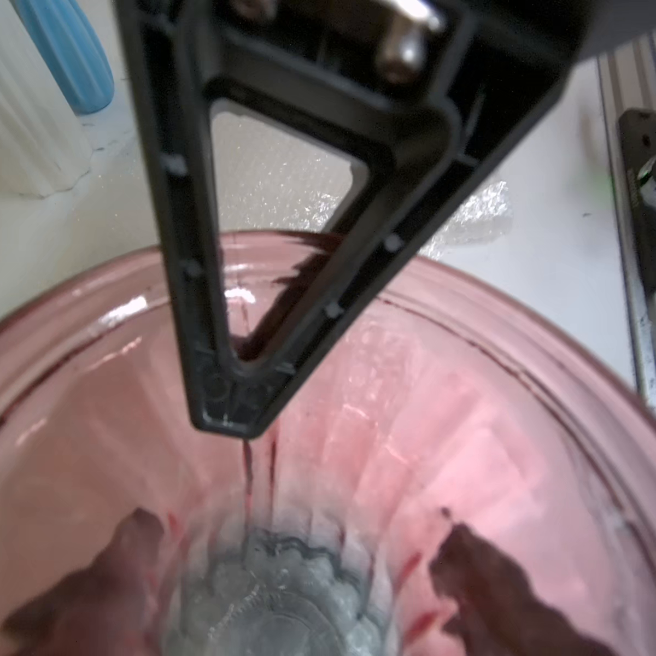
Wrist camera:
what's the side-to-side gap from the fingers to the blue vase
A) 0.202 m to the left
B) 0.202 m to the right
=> A)
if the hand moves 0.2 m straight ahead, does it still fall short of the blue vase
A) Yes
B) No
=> A)
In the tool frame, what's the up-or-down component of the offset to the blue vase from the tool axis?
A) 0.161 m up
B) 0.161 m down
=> A)
